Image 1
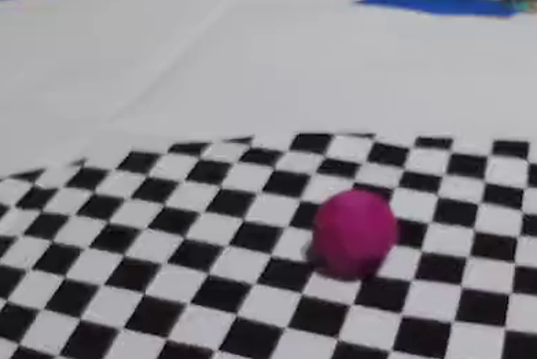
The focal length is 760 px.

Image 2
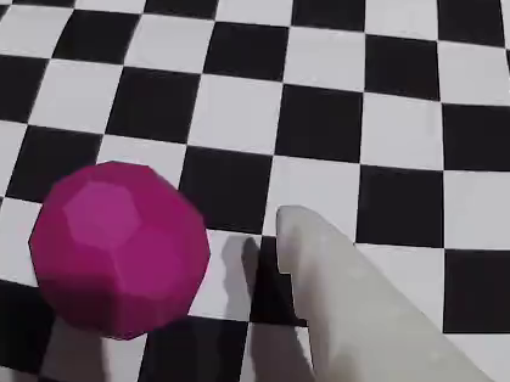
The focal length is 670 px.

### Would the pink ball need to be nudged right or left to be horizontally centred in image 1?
Left

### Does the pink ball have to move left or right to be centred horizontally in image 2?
Right

